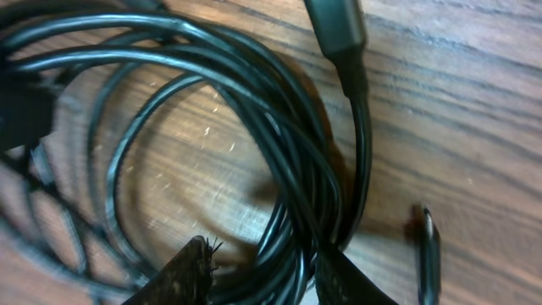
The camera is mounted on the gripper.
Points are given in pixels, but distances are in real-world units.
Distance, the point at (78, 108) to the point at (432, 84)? 6.2 in
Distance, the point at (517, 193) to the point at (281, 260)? 3.3 in
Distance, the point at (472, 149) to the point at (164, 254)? 5.6 in
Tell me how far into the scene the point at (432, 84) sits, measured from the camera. 3.5 in
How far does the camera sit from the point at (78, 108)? 5.4 in
